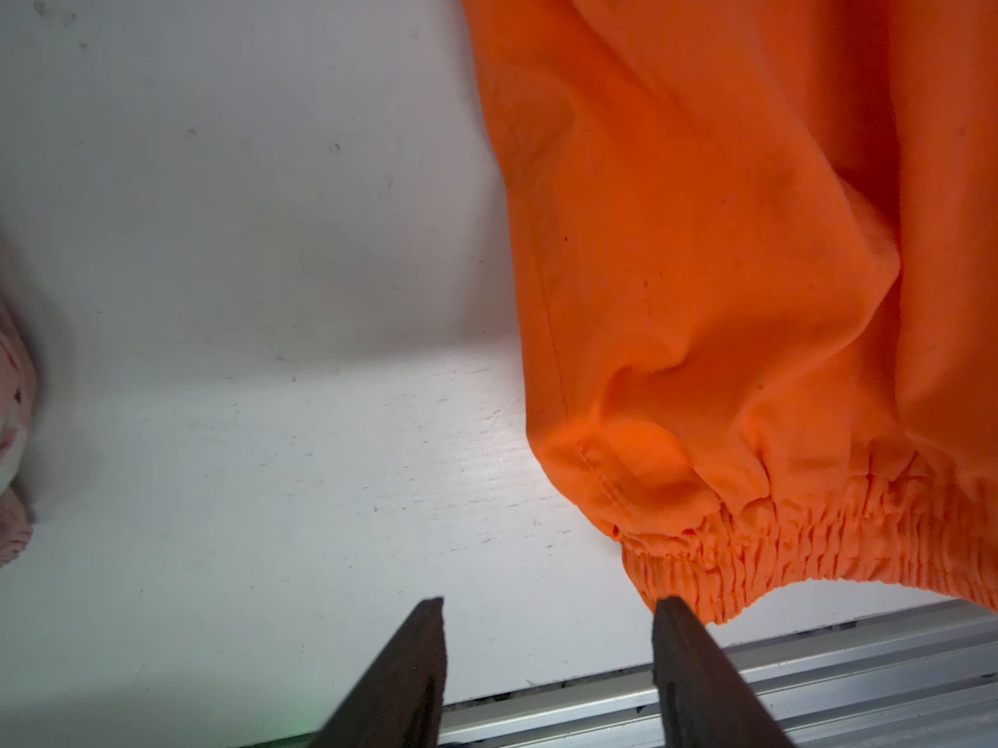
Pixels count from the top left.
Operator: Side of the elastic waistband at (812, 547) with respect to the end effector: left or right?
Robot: Right
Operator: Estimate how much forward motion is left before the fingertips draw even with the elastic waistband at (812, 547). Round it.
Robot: Approximately 7 centimetres
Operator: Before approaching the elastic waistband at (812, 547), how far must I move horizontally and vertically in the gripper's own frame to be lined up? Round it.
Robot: Right 11 centimetres; down 5 centimetres
